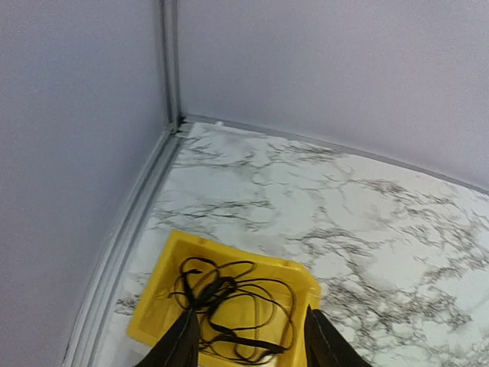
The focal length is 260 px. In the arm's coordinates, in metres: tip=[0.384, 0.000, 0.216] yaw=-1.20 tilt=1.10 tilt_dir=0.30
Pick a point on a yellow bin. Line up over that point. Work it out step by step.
Yellow bin: pixel (157, 311)
Going straight down, the gripper lands at: (231, 347)
Error right in the picture ≈ -0.078 m
Error up in the picture ≈ 0.030 m
Picture right, in the arm's axes = (cos(yaw), sin(yaw)) = (cos(-1.20), sin(-1.20)) = (0.362, -0.932)
Picture up, in the arm's axes = (-sin(yaw), cos(yaw)) = (0.932, 0.362)
Move = error right · picture right + error up · picture up = -0.078 · (0.362, -0.932) + 0.030 · (0.932, 0.362) = (0.000, 0.084) m
Goal = tip + move = (0.384, 0.000) + (0.000, 0.084) = (0.384, 0.084) m
Length of the move = √(0.000² + 0.084²) = 0.084 m
Lined up to begin with (within 0.02 m)? 0.084 ≥ 0.02, so no
